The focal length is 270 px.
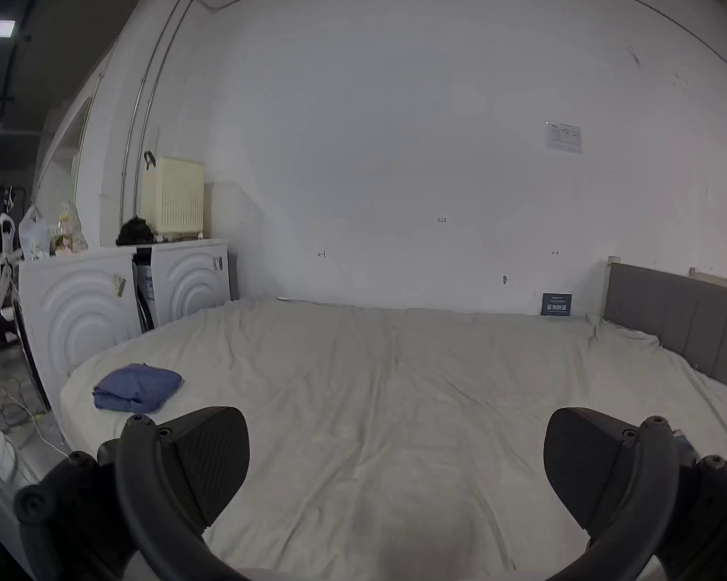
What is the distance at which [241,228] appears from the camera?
5.244 ft

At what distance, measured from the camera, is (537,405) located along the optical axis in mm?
483

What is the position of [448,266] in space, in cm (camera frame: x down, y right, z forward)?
(-11.8, 42.5, 128.5)

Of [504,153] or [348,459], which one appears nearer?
[348,459]

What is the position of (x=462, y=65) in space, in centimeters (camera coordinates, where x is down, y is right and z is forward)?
(-122.6, 50.4, 103.8)

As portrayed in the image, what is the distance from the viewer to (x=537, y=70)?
2.999 feet

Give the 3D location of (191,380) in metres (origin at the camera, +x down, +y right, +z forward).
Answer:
(0.239, -0.457, 0.593)

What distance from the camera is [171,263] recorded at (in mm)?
1088

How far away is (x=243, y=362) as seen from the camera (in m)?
0.713

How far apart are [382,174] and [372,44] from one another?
0.873 metres

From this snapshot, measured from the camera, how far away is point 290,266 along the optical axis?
60.54 inches

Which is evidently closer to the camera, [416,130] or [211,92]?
[416,130]

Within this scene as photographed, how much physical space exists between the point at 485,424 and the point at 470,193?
3.574 feet

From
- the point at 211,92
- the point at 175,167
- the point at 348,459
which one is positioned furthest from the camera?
the point at 211,92

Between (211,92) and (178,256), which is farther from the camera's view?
(211,92)

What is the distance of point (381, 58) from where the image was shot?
114.5cm

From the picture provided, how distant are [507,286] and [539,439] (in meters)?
0.972

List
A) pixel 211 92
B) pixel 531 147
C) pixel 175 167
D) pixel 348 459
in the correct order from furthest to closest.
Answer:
pixel 211 92 > pixel 175 167 > pixel 531 147 > pixel 348 459

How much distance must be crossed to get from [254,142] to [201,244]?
73.7cm

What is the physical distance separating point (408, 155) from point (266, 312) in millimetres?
1034

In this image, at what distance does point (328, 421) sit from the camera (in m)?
0.495

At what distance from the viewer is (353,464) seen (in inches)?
15.15

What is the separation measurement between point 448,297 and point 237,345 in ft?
3.251
